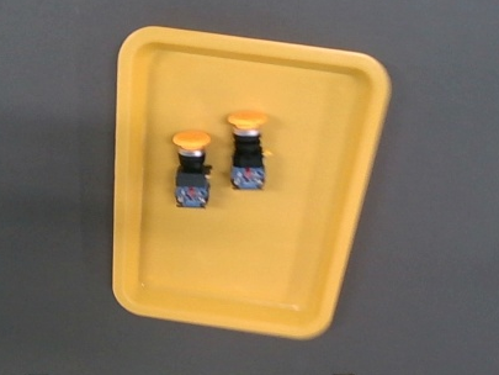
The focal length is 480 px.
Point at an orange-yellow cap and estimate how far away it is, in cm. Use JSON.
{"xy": [190, 141], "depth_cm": 50.0}
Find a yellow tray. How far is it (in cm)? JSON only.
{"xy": [253, 262], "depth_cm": 58.1}
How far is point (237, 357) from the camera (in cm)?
64.3
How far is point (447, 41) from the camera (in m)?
0.465
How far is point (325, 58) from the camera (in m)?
0.460
